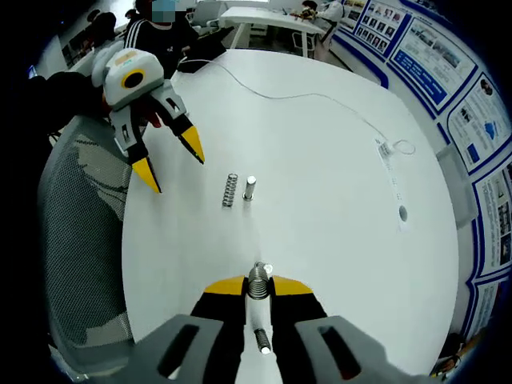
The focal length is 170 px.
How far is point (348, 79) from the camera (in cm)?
51.0
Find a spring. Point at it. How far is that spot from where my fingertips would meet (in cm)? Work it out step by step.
Where the fingertips would meet: pixel (264, 274), depth ≈ 12.5 cm
Spring: pixel (228, 198), depth ≈ 25.5 cm
Forward = object depth − fingertip depth = 25.5 − 12.5 = 13.0 cm
Right of the fingertips ≈ -5.1 cm
Down from the fingertips ≈ -6.1 cm
Distance = √(forward² + right² + down²) = √(13.0² + (-5.1)² + (-6.1)²) = 15.2 cm
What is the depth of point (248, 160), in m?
0.291
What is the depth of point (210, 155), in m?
0.285
